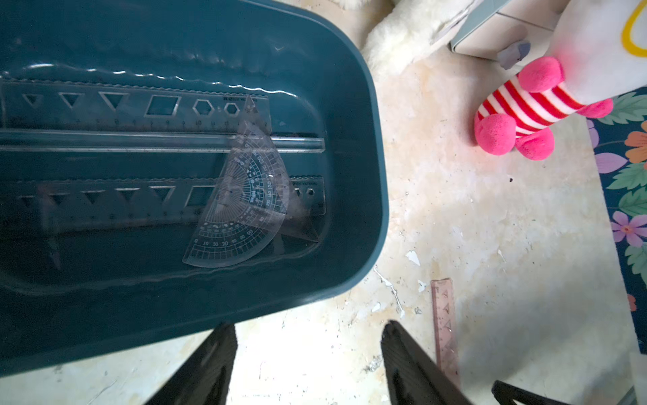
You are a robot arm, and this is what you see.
The surface at (234, 13) sits one hundred thirty-one millimetres from the camera.
Measured in 3D, the distance from the surface at (297, 351) to the surface at (236, 256) is ninety millimetres.
In this photo, of the surface at (236, 256) and the surface at (472, 248), the one closer to the camera is the surface at (236, 256).
Along the camera's viewing axis, the surface at (165, 78) is one hundred sixty-four millimetres out.
Of the surface at (332, 349) and the surface at (122, 163), the one sitting further away is the surface at (332, 349).
From the viewpoint of this photo, the surface at (297, 351) is one hundred eighty-six millimetres away.
